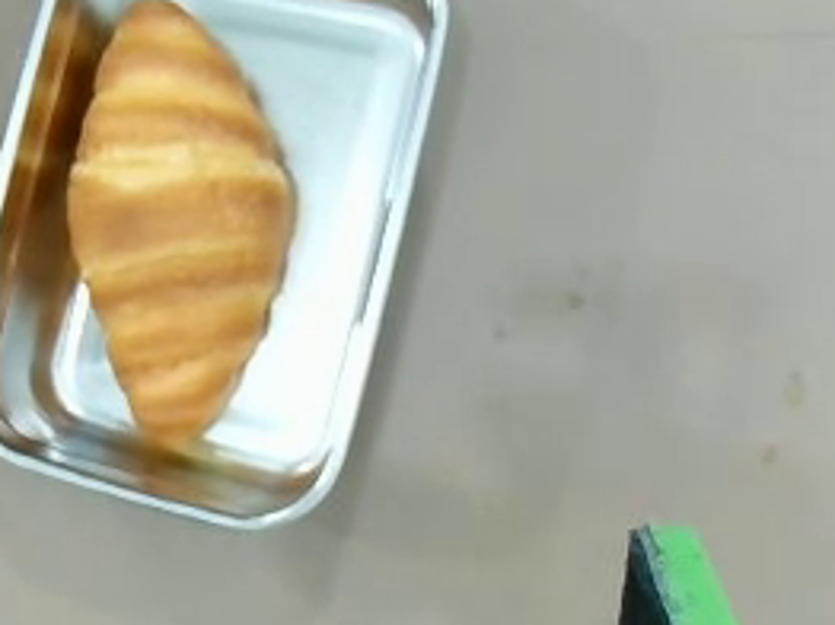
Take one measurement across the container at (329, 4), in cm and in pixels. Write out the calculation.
Real size ≈ 12.8 cm
Opposite edges: (0, 154), (396, 248)
Apparent size = √((396 - 0)² + (248 - 154)²) = 407 px
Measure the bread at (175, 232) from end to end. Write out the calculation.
Real size ≈ 12.4 cm
Opposite edges: (134, 411), (219, 42)
Apparent size = √((219 - 134)² + (411 - 42)²) = 379 px
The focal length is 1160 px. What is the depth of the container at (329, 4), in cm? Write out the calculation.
Depth = focal length × real size / apparent size = 1160 × 12.8 / 407 = 36.5 cm
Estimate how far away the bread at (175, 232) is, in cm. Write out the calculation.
Depth = focal length × real size / apparent size = 1160 × 12.4 / 379 = 38.0 cm
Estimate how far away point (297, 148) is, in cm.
38.8
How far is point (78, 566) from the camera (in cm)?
40.3
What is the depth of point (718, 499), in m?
0.355
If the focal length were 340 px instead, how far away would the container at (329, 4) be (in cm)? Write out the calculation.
Depth = focal length × real size / apparent size = 340 × 12.8 / 407 = 10.7 cm
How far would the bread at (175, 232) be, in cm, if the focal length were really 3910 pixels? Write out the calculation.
Depth = focal length × real size / apparent size = 3910 × 12.4 / 379 = 127.9 cm
